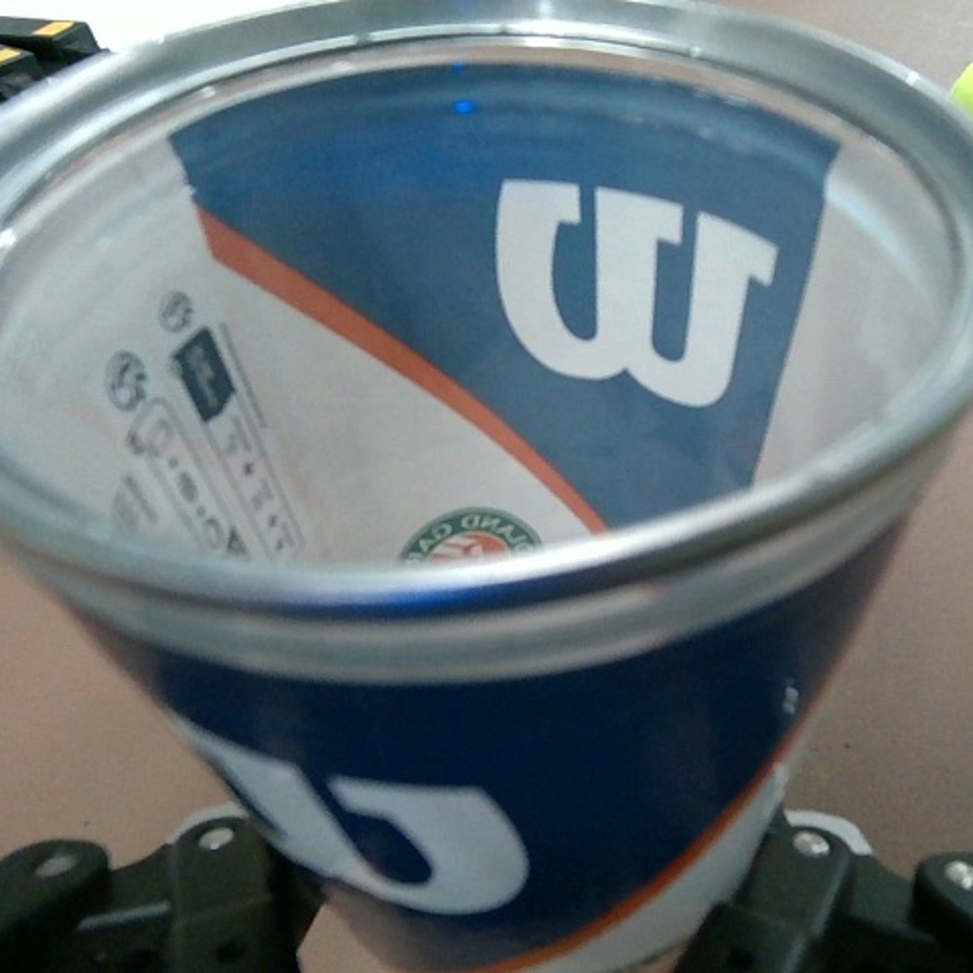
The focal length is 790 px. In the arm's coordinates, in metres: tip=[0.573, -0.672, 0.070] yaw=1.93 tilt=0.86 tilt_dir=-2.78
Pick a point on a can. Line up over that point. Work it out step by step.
Can: pixel (469, 386)
Where the gripper would land: (555, 899)
Offset right in the image ≈ -0.012 m
Offset up in the image ≈ 0.064 m
Image right, in the arm's axes = (cos(yaw), sin(yaw)) = (cos(1.93), sin(1.93)) = (-0.352, 0.936)
Image up, in the arm's axes = (-sin(yaw), cos(yaw)) = (-0.936, -0.352)
Move = offset right · image right + offset up · image up = -0.012 · (-0.352, 0.936) + 0.064 · (-0.936, -0.352) = (-0.056, -0.034) m
New position = tip + move = (0.573, -0.672) + (-0.056, -0.034) = (0.517, -0.706) m
Length of the move = √((-0.056)² + (-0.034)²) = 0.066 m
Lined up to begin with (within 0.02 m)? 0.066 ≥ 0.02, so no
